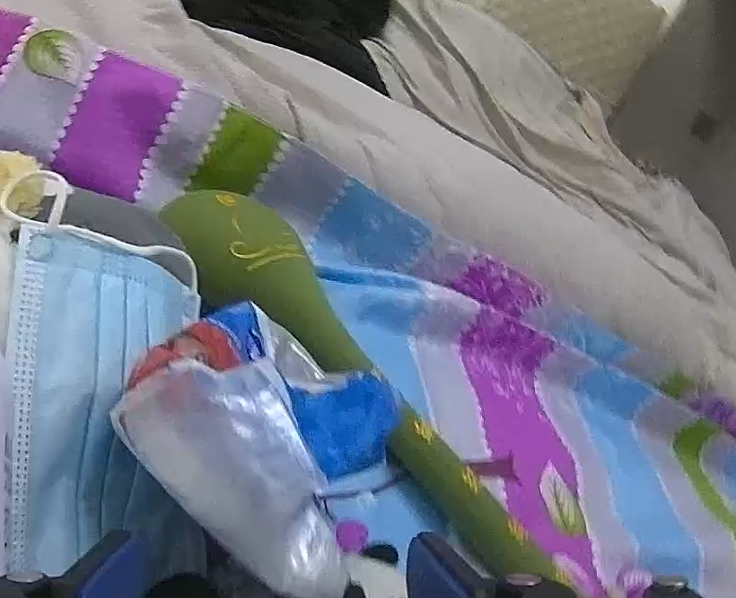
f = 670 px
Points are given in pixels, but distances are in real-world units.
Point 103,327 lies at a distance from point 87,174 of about 25.9 centimetres.
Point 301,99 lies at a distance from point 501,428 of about 34.0 centimetres.
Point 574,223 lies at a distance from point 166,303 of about 49.0 centimetres.
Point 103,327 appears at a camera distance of 21.8 centimetres.
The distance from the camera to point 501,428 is 45.5 centimetres.
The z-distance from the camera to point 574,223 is 64.3 centimetres.
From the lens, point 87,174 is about 43.4 centimetres away.
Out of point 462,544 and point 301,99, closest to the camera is point 462,544.
